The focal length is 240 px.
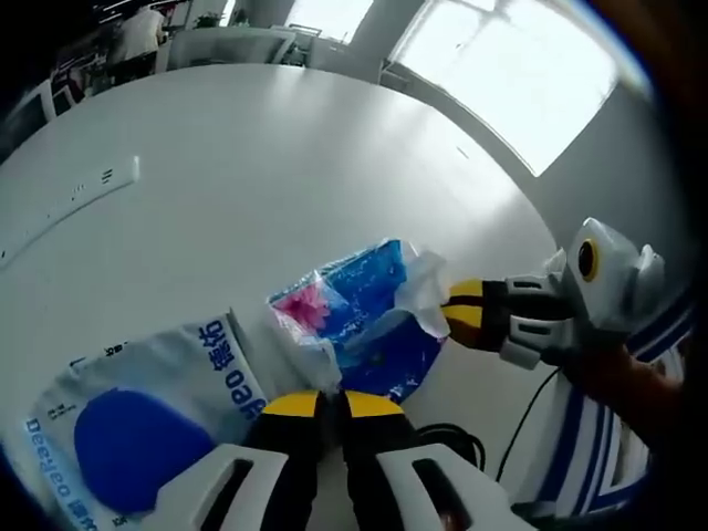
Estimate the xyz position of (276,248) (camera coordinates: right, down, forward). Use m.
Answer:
(-0.056, -0.025, 0.183)

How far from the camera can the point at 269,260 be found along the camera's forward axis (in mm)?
176

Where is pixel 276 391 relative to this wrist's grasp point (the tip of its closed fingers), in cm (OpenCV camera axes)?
(-4.2, 2.2, 1.1)

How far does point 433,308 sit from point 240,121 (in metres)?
0.33

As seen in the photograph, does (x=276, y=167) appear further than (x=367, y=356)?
Yes

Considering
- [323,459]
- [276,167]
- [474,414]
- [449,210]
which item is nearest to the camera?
[323,459]

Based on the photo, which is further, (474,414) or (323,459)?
(474,414)

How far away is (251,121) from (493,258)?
1.339ft

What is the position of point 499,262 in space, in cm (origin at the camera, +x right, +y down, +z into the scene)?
(24.0, -2.6, 30.6)

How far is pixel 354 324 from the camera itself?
0.418 ft

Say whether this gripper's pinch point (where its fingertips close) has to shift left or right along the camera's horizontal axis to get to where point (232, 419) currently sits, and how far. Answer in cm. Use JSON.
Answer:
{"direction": "left", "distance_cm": 6.5}

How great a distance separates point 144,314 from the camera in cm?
12.2

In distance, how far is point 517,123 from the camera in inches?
41.70

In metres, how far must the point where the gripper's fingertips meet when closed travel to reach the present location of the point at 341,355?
0.01

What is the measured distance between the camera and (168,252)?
0.486ft

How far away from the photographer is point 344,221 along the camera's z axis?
8.66 inches

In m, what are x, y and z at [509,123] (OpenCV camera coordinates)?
(1.214, -1.153, 1.108)

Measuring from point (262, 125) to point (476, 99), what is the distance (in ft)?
6.27

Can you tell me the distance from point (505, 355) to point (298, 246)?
0.18 m

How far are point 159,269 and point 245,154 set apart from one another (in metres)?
0.16

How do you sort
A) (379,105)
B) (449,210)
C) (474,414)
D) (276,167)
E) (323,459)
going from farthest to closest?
1. (379,105)
2. (449,210)
3. (276,167)
4. (474,414)
5. (323,459)

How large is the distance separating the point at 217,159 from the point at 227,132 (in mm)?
66

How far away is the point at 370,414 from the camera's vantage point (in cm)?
8.2

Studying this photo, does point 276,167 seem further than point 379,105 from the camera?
No

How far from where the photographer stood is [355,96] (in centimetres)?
42.3

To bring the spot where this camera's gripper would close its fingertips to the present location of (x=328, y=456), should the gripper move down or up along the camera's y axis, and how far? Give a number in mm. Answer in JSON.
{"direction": "down", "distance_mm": 67}

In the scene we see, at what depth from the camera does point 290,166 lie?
0.23m
